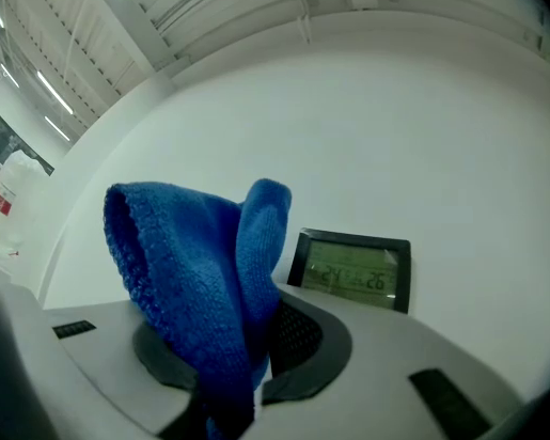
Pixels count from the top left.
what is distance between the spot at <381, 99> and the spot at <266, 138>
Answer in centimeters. Approximately 18.7 cm.
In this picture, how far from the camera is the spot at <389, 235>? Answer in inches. Close to 4.3 in.
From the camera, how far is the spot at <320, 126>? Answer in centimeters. Somewhere near 19.7 cm.
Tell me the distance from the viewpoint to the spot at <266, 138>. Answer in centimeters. It's roughly 22.8 cm from the lens.
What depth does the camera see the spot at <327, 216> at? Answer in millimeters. Somewhere near 134 mm.
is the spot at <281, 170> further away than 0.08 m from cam Yes
